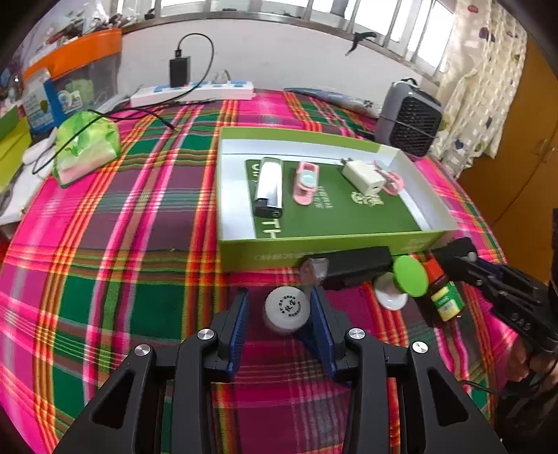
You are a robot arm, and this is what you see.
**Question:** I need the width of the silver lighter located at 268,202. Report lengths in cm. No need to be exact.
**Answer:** ~2 centimetres

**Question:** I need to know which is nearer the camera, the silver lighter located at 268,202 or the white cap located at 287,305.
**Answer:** the white cap

